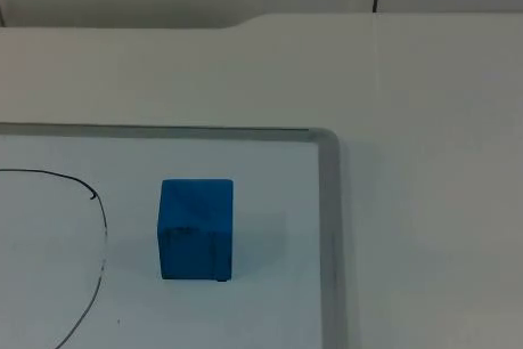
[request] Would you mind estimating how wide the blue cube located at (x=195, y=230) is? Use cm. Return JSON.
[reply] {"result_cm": 4.9}
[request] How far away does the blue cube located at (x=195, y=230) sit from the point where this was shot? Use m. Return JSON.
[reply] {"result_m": 0.447}
